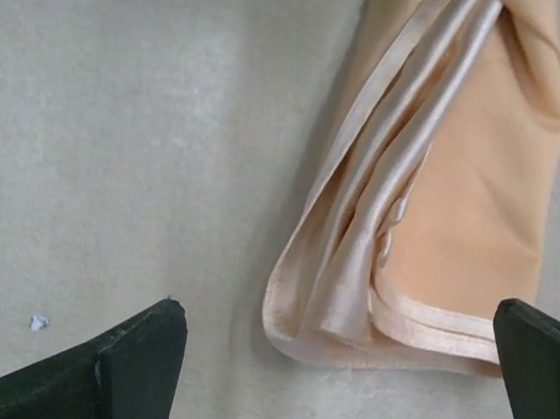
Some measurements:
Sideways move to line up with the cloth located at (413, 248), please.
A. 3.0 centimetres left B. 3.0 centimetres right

B

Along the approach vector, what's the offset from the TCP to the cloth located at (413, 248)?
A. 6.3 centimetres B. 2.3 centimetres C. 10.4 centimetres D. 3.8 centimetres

A

